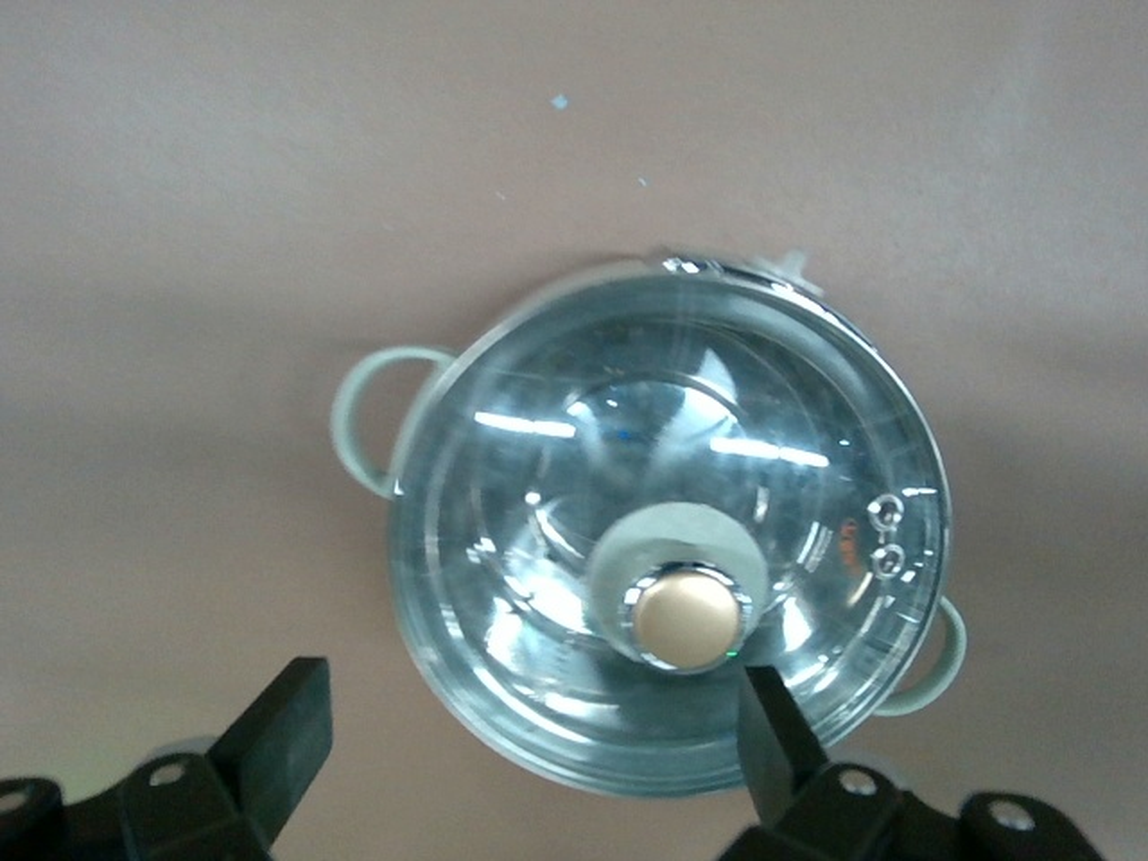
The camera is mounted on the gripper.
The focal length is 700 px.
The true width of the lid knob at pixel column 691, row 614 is 4 centimeters.
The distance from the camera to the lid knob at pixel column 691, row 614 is 25 centimeters.
